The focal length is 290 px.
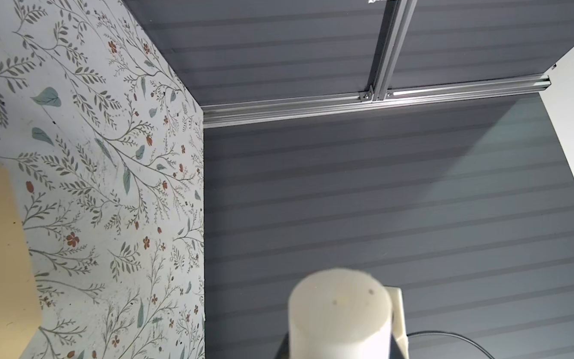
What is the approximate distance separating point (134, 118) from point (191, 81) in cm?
26.0

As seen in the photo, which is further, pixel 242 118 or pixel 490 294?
pixel 242 118

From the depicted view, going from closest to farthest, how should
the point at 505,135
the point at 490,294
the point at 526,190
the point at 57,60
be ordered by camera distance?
the point at 57,60
the point at 490,294
the point at 526,190
the point at 505,135

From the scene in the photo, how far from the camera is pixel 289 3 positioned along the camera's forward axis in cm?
51.3

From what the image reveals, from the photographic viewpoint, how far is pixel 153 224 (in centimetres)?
48.6

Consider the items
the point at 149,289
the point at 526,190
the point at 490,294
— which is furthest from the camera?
the point at 526,190

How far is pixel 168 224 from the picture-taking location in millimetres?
529

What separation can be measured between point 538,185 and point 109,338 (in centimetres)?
88.8

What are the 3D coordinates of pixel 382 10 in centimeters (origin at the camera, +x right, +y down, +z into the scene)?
(18.0, -29.5, 52.2)

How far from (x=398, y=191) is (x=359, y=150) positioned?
0.458 feet

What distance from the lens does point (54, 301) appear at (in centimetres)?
31.0

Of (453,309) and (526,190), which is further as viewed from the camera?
(526,190)

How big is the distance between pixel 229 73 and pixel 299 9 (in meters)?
0.219

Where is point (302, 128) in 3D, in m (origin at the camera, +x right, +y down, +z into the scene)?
(0.046, -0.124, 0.770)

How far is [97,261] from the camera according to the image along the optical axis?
0.367 m

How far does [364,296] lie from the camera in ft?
0.222

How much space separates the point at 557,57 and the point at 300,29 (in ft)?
2.178

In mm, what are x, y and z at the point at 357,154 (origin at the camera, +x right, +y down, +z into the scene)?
(185, -59, 725)

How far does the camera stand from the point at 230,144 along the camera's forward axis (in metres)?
0.783

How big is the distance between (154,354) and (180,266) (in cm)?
13.7

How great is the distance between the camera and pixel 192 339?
564 millimetres

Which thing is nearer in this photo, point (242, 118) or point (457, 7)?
point (457, 7)

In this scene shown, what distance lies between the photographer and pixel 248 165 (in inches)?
29.84
